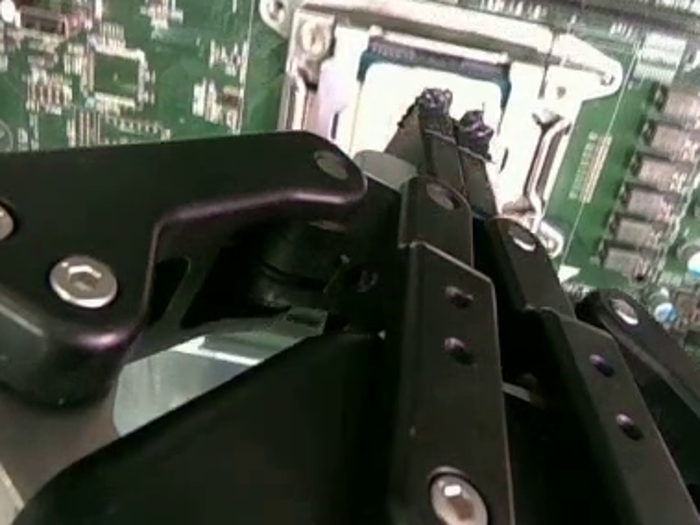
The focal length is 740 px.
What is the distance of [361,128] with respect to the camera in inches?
8.20

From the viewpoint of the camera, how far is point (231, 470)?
2.65 inches

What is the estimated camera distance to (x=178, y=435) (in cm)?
6.8

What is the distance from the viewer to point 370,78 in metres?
0.200

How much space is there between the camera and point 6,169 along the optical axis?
82 millimetres

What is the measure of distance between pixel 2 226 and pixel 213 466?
0.032 m

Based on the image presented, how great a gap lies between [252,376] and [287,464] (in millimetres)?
12

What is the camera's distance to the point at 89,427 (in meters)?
0.073

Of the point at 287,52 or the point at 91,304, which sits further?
the point at 287,52

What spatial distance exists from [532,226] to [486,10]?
2.67 inches

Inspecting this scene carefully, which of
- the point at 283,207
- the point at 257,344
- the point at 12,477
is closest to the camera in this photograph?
the point at 12,477

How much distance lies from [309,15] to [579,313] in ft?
0.387

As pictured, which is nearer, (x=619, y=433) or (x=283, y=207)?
(x=619, y=433)

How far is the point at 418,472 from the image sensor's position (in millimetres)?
65

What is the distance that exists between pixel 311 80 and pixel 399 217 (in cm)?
11.0

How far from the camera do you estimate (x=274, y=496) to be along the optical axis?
6.7cm

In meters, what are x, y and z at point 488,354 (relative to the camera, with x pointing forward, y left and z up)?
(0.085, -0.016, -0.010)

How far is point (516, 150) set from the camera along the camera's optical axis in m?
0.208

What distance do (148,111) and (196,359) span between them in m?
0.085

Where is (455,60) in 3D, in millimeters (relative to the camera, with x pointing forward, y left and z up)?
(198, -29, 56)

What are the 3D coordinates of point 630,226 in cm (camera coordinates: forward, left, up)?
(21.6, -8.4, 1.1)

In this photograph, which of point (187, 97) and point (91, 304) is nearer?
point (91, 304)

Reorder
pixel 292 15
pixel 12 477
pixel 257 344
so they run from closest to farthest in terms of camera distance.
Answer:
pixel 12 477 → pixel 292 15 → pixel 257 344
